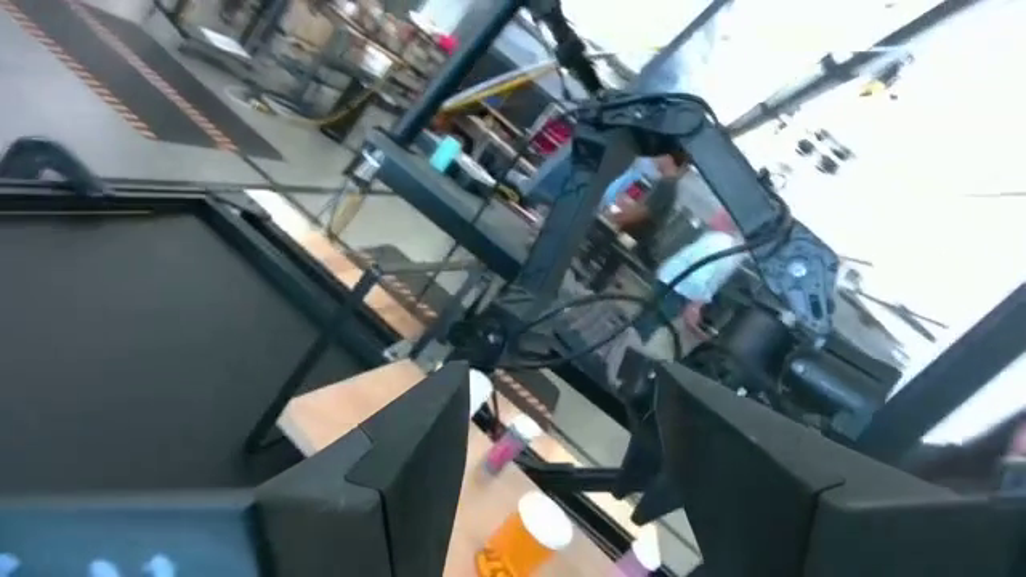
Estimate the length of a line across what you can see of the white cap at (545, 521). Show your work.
Physical size ≈ 4.6 cm
Edges: (521, 497), (568, 544)
Apparent size = √((568 − 521)² + (544 − 497)²) = 66 px
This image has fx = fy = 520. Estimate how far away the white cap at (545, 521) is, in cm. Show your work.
Depth = focal length × physical size / apparent size = 520 × 4.6 / 66 = 36.2 cm
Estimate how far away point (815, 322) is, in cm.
41.0
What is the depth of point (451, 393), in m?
0.088
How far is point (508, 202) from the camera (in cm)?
121.4
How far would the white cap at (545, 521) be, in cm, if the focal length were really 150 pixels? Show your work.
Depth = focal length × physical size / apparent size = 150 × 4.6 / 66 = 10.5 cm
